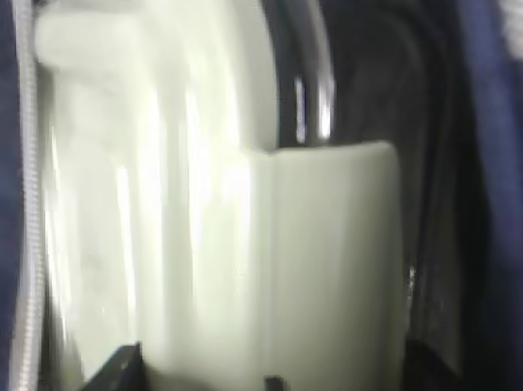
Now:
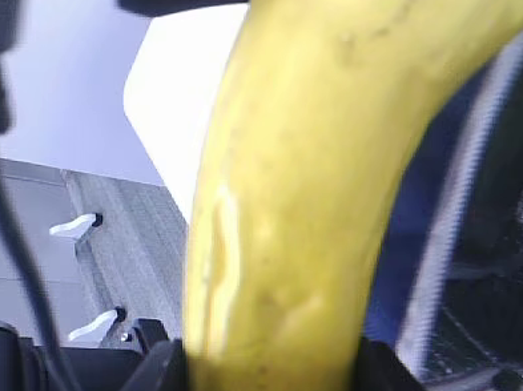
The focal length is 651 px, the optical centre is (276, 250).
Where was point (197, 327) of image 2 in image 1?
moved
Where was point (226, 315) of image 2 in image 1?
moved
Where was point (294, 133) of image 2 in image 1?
out of view
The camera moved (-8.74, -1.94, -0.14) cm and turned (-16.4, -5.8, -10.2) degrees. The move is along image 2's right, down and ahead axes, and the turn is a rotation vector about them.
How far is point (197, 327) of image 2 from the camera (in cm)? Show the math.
Same point in image 1: it moved, so can't triangulate
Depth by eye ≈ 10.5 cm
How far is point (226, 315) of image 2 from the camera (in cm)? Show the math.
Same point in image 1: it moved, so can't triangulate
Depth by eye ≈ 10.0 cm
